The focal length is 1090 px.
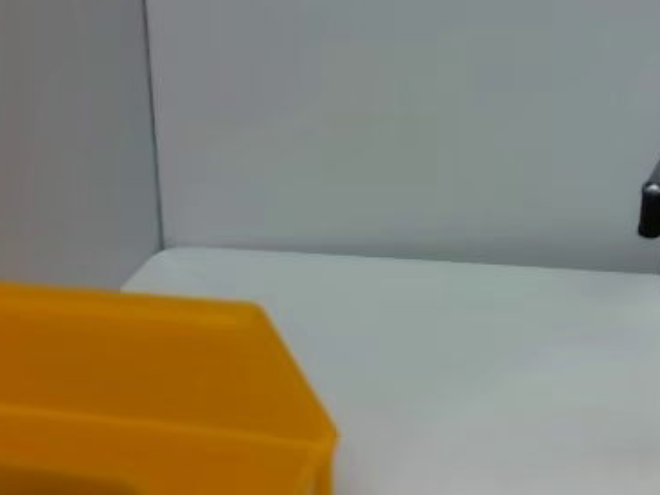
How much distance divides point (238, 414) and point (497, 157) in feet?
1.319

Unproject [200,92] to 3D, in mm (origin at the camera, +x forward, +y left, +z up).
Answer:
(842, 101, 120)

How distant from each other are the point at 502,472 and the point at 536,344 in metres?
0.150

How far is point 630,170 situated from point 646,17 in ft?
0.376

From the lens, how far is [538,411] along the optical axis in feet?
2.065

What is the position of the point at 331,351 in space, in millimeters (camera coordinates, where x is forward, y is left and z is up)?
(703, -1, -66)

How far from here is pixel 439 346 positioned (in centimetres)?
70.7

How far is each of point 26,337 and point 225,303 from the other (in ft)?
0.321

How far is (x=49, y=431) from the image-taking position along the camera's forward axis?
0.519 meters

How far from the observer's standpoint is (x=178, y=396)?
0.499 m

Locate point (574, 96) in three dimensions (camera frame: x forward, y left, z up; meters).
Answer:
(0.807, -0.180, 0.112)

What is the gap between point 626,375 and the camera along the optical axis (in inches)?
26.31

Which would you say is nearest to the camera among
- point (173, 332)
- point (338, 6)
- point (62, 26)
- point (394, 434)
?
point (173, 332)

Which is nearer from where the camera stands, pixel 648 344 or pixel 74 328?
pixel 74 328

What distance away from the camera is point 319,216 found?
86.7cm

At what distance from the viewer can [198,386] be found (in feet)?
1.625

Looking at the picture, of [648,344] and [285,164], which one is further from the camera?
[285,164]

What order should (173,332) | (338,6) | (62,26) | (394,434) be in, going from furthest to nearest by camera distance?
(338,6) → (62,26) → (394,434) → (173,332)

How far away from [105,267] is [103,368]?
28.8cm

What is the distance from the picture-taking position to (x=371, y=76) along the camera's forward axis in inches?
32.30

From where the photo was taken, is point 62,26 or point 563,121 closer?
point 62,26

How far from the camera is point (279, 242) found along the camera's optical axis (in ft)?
2.890

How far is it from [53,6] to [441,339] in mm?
324
